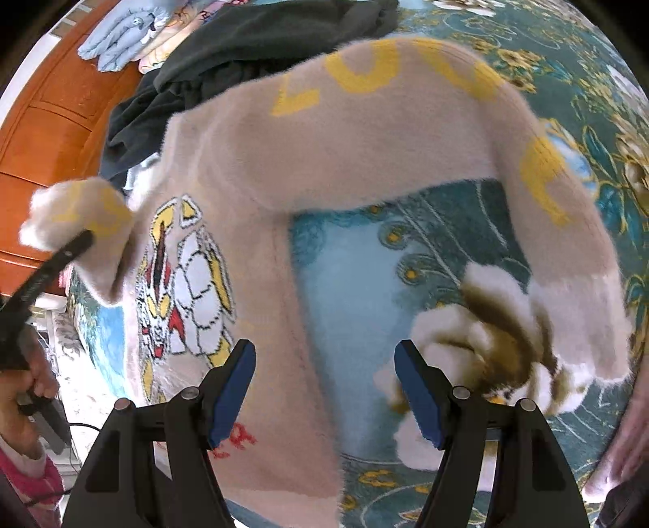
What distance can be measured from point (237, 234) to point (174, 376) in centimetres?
16.1

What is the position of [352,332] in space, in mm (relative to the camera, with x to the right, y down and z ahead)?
(19, 37, 164)

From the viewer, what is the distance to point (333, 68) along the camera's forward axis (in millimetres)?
117

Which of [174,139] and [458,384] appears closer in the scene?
[458,384]

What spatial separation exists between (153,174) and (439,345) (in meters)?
0.374

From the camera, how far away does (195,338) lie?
20.4cm

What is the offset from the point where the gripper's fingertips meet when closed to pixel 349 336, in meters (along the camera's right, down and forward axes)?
(0.016, 0.004, 0.036)

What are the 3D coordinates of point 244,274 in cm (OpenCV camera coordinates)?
(-6.4, -0.2, 19.2)

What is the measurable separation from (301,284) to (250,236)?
2.25 inches

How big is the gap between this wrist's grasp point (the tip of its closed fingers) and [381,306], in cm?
5.1

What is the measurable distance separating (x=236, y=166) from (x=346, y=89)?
0.336 ft

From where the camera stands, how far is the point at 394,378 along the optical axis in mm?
147

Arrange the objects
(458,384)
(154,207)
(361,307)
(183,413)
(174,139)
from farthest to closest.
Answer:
1. (154,207)
2. (174,139)
3. (361,307)
4. (458,384)
5. (183,413)

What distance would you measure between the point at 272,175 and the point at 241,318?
0.367 ft

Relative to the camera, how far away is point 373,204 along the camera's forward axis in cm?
16.4

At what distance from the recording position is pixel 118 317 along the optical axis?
31.8 centimetres

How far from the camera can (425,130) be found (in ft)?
0.391

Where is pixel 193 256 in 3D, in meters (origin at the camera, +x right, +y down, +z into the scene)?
(-0.126, -0.020, 0.215)

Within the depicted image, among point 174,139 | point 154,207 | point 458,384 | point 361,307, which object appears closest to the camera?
point 458,384

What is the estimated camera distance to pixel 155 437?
57mm

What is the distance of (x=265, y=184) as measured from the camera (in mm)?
173

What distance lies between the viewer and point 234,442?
16.9cm

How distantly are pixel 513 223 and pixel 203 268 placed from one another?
0.832 feet

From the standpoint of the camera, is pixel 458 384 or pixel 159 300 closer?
pixel 458 384

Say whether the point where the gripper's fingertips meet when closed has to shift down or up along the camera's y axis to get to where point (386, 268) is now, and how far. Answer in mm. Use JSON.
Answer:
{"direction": "up", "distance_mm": 42}

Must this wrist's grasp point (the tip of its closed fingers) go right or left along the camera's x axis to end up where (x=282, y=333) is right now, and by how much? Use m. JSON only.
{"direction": "left", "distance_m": 0.031}

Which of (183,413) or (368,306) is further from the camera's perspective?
(368,306)
